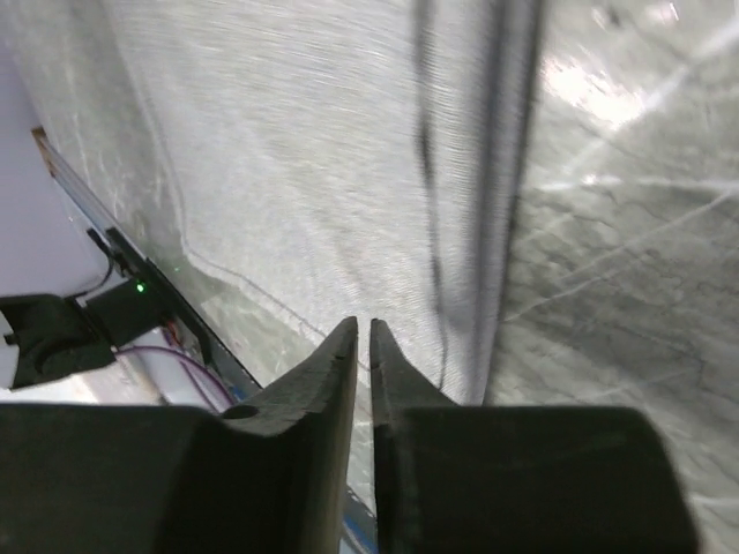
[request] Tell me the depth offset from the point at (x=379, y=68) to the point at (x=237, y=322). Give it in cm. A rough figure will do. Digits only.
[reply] 23
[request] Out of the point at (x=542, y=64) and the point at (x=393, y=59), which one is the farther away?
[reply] point at (x=393, y=59)
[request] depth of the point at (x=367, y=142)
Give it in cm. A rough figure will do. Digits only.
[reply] 16
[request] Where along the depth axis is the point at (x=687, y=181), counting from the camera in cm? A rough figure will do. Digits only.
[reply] 10
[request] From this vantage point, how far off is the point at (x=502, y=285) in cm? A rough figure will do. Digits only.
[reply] 15
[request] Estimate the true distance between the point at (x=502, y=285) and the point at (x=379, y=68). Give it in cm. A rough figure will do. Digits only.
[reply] 8
